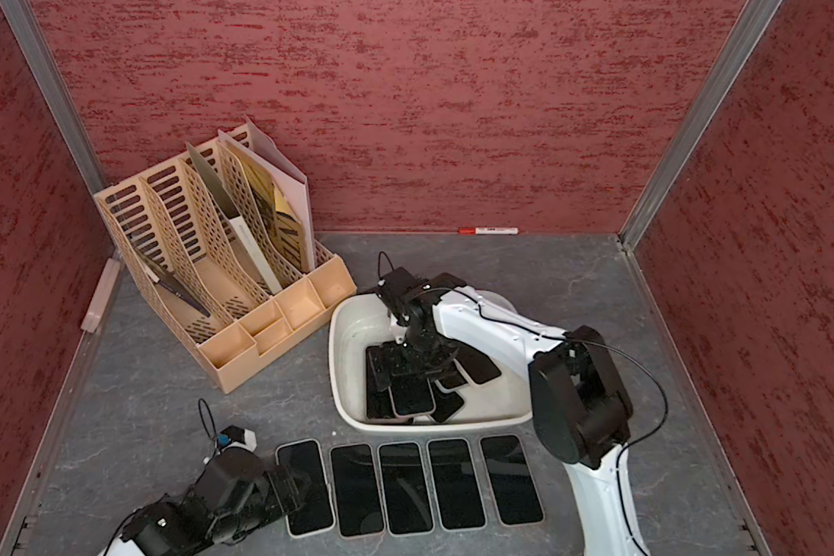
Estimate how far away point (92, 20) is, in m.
0.894
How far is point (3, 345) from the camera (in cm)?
85.6
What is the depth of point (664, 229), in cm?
115.2
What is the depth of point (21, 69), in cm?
90.5
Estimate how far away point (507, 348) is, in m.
0.623
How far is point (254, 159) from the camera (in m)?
0.943
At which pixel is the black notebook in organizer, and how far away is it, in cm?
(168, 279), 112.5 cm
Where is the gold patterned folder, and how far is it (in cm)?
(286, 209), 92.4 cm
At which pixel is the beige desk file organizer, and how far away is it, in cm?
(207, 228), 107.4 cm
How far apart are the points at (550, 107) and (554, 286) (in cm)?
37.1
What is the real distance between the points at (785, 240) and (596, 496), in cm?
55.6
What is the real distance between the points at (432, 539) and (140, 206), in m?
0.760
